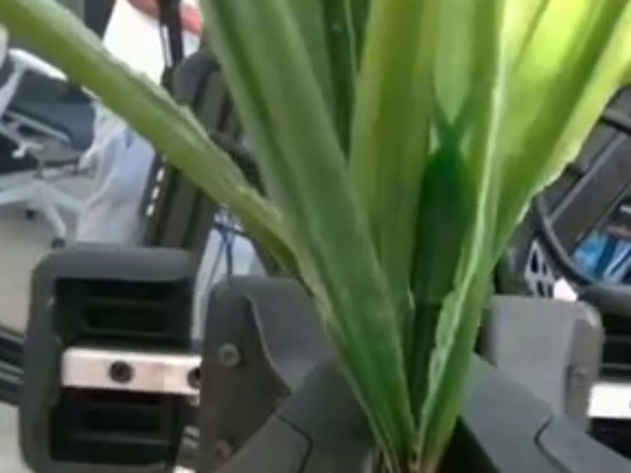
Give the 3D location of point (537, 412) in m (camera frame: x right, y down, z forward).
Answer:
(0.024, 0.019, 0.074)

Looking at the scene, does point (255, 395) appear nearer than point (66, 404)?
Yes

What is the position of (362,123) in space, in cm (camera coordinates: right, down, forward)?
(0.5, -1.3, 8.0)

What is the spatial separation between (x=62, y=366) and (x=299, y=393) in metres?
0.116

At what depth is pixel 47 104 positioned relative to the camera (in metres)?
2.911

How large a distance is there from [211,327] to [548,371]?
0.253ft

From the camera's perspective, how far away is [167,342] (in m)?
0.186

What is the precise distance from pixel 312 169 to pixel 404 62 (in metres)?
0.016

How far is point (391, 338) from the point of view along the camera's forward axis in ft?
0.269

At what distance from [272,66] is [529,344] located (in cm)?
10.7

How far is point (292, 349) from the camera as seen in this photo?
15.5 cm

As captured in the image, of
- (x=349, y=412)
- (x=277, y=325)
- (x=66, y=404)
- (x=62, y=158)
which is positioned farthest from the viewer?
(x=62, y=158)

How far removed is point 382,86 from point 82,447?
141 millimetres

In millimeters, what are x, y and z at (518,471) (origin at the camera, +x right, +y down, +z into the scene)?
(18, 21, 63)

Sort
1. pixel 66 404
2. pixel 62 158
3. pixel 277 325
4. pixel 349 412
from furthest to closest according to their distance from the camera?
1. pixel 62 158
2. pixel 66 404
3. pixel 277 325
4. pixel 349 412

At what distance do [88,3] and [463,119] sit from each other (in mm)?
3483

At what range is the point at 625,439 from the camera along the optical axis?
0.628 feet

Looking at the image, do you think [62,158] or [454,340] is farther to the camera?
[62,158]

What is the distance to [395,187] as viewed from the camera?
8.1 centimetres

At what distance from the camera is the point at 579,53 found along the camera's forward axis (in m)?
0.084

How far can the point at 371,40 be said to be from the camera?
0.257 feet

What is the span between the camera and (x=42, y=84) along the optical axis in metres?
2.905
